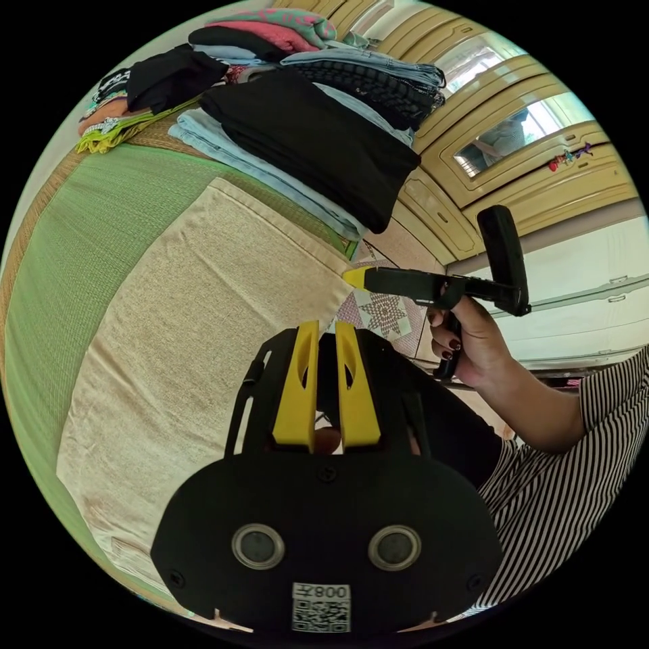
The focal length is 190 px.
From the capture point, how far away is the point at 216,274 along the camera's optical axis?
0.862ft

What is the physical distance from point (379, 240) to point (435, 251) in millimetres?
720

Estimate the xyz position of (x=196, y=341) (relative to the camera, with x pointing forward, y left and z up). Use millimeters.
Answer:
(243, 197, -16)

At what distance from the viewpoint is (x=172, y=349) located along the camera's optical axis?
0.745ft

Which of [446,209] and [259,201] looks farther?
[446,209]

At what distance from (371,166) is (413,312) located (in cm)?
128.9

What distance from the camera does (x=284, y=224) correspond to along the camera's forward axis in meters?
0.31

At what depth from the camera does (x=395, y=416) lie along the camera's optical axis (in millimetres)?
68

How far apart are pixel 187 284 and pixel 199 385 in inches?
6.16

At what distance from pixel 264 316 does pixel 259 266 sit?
0.281 ft

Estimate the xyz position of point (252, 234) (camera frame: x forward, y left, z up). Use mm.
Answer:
(289, 132, 168)

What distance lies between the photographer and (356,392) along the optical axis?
3.10 inches

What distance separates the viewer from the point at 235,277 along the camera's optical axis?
0.27 m

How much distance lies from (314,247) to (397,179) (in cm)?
37.2

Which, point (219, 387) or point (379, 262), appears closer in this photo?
point (219, 387)

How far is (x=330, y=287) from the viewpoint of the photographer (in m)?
0.33

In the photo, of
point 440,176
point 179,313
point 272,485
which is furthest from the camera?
point 440,176

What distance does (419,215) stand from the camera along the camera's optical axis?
1.44m

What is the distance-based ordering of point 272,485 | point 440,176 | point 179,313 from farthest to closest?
point 440,176
point 179,313
point 272,485

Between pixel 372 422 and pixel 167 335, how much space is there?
0.31m

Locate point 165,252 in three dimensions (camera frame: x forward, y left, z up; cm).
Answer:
(23.1, 27.3, 13.2)

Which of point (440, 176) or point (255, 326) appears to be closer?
point (255, 326)

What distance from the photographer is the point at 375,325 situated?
4.204 feet
